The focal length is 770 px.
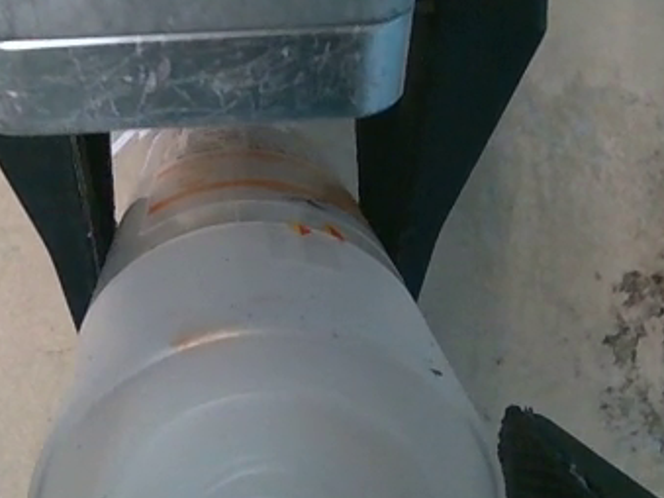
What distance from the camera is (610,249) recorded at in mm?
373

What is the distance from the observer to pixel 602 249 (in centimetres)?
37.0

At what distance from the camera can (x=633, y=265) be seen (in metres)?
0.378

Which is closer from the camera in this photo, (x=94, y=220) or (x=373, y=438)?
(x=373, y=438)

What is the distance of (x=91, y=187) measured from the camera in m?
0.133

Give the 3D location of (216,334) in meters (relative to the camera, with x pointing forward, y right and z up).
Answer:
(0.078, -0.012, -0.009)

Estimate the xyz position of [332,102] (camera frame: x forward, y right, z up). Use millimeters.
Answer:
(69, 0, 13)

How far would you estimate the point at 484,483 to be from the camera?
3.37 inches

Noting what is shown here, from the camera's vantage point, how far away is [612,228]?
0.373m

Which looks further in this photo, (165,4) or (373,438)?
(373,438)

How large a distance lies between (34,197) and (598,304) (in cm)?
29.7

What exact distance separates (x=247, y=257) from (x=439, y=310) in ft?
0.827

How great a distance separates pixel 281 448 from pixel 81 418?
0.020 meters

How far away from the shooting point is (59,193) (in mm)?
128

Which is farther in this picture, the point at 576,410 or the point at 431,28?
the point at 576,410

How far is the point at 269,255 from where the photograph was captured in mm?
90

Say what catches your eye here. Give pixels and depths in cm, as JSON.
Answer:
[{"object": "wide translucent whitish cap", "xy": [261, 483], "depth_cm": 8.0}]
